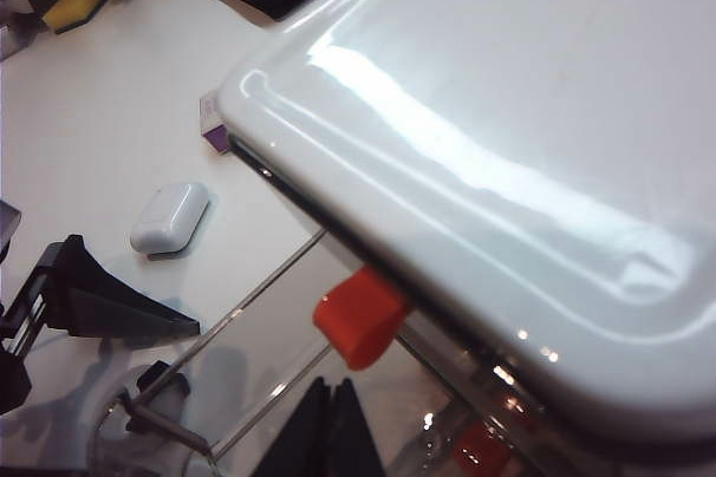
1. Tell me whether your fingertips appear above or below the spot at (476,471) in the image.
above
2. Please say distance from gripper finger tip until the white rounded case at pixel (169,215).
approx 29.8 centimeters
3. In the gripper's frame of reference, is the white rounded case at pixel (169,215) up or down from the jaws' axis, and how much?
12.0 centimeters down
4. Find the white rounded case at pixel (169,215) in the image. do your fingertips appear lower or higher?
lower
